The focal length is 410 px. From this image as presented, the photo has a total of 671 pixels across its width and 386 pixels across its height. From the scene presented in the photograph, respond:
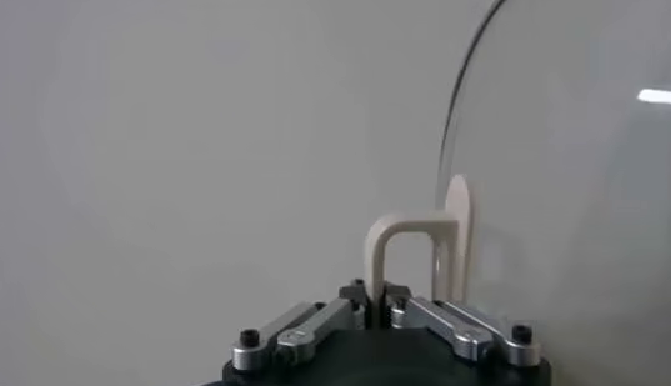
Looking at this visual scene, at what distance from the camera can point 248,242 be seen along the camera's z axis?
689 millimetres

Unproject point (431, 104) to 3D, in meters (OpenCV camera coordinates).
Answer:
(0.135, -0.124, 0.571)

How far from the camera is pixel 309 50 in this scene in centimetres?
59.2

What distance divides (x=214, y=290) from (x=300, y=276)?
0.527 ft

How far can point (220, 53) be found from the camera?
2.034 feet

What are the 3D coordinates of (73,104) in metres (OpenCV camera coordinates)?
(-0.432, -0.146, 0.687)

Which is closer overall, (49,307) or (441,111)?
(441,111)

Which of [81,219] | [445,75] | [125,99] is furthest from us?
[81,219]

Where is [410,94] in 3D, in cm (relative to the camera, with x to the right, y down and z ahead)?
(10.6, -13.9, 57.4)

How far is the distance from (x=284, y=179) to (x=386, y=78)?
0.220 meters

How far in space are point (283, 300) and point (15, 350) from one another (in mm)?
590

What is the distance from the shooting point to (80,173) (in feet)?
2.347

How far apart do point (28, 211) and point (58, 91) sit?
23.3cm

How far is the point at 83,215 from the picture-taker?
0.735m

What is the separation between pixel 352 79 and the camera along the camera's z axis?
0.588 meters

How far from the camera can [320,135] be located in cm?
61.9

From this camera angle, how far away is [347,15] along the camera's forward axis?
0.568 m

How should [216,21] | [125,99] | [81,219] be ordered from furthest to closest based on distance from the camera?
[81,219] > [125,99] > [216,21]

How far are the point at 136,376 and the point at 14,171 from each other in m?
0.436

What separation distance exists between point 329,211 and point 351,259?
85mm

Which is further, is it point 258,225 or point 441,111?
point 258,225

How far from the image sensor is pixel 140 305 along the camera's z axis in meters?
0.756

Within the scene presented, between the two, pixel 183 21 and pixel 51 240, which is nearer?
pixel 183 21
